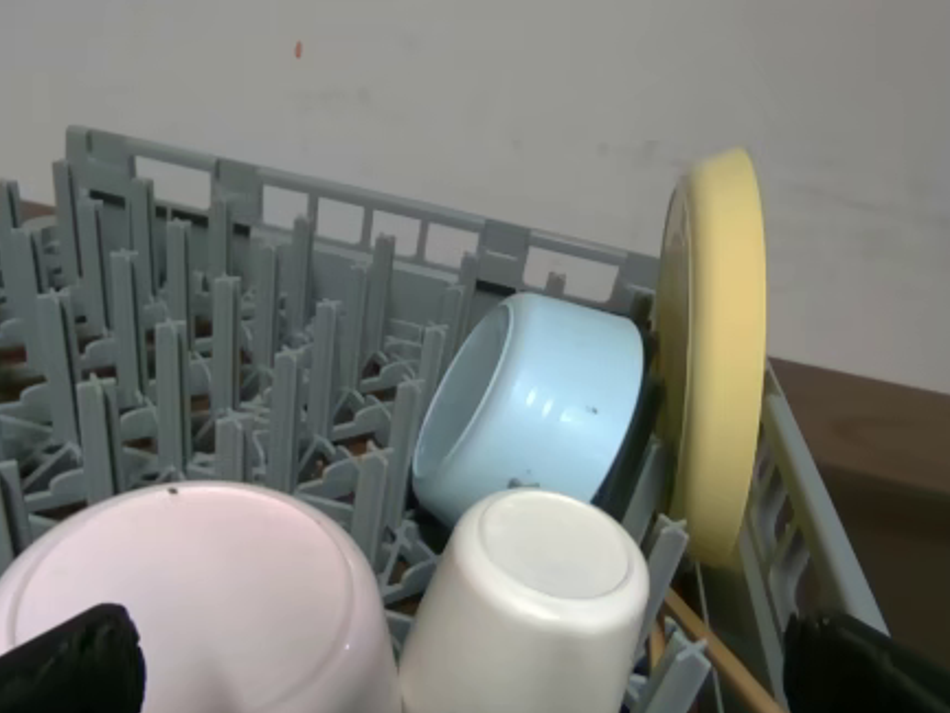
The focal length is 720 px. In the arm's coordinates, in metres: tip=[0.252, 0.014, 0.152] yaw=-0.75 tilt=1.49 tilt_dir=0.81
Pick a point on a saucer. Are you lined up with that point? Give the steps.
Saucer: at (725, 363)
Spot straight below the gripper: below the picture
Offset right in the picture ≈ 0.094 m
Offset up in the picture ≈ 0.147 m
Picture right, in the arm's axes = (cos(yaw), sin(yaw)) = (cos(-0.75), sin(-0.75)) = (0.732, -0.682)
Picture up, in the arm's axes = (-sin(yaw), cos(yaw)) = (0.682, 0.732)
Move = offset right * picture right + offset up * picture up = 0.094 * (0.732, -0.682) + 0.147 * (0.682, 0.732) = (0.169, 0.043) m
Target = tip + move = (0.252, 0.014) + (0.169, 0.043) = (0.421, 0.057) m
Distance to move = sqrt(0.169^2 + 0.043^2) = 0.174 m
Lined up (within 0.02 m)? 0.174 >= 0.02, so no
